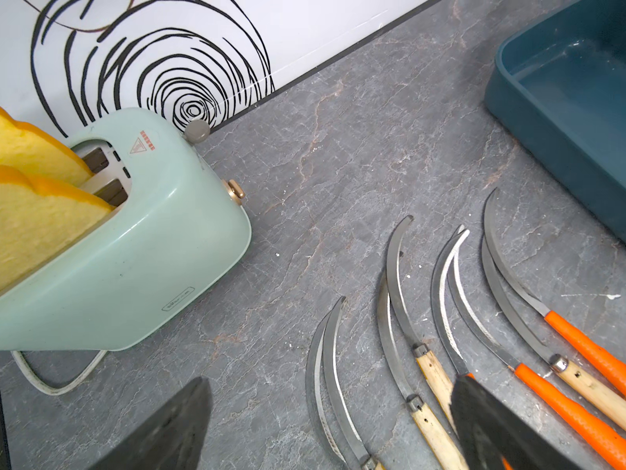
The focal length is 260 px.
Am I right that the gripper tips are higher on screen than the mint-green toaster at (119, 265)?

no

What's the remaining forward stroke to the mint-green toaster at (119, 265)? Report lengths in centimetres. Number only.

12.2

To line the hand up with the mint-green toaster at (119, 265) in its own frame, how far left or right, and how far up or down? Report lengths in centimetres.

left by 17.5; down by 3.0

